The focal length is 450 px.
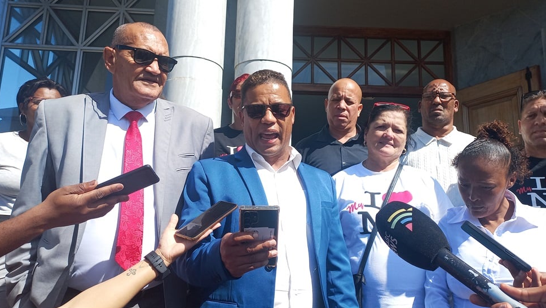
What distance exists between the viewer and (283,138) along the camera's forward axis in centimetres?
237

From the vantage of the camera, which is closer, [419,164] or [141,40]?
[141,40]

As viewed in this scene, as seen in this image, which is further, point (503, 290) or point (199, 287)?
point (199, 287)

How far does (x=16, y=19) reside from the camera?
19.7 feet

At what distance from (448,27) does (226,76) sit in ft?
14.8

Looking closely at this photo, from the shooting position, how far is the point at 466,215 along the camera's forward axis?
8.10ft

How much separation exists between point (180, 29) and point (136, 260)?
2534 mm

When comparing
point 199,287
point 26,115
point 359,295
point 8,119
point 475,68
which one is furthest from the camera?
point 475,68

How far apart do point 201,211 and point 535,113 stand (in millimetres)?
2512

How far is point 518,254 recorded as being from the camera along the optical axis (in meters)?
2.30

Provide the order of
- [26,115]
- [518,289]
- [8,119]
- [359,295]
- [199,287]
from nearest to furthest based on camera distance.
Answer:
[518,289]
[199,287]
[359,295]
[26,115]
[8,119]

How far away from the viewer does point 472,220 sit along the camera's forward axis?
2440 mm

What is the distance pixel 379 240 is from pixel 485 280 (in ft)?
3.97

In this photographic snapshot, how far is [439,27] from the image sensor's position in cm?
754

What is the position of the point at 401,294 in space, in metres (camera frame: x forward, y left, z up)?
(2.41, -0.69, -0.75)

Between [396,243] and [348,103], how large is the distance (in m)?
2.01

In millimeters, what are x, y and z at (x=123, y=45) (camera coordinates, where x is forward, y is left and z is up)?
(2459, 809, 589)

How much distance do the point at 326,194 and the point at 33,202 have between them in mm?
1404

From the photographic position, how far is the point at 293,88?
7415mm

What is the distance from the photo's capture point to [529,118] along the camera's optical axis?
320 centimetres

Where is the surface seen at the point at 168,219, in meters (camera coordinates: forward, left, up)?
(2.19, 0.51, -0.32)

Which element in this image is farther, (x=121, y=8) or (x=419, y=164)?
(x=121, y=8)

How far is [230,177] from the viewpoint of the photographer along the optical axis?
220 cm
